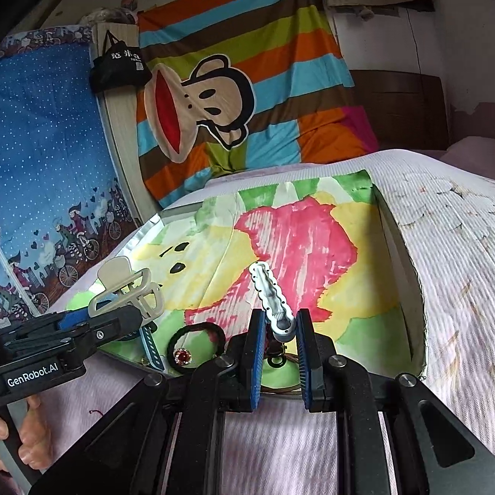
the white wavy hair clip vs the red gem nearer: The white wavy hair clip
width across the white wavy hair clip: 1.3 cm
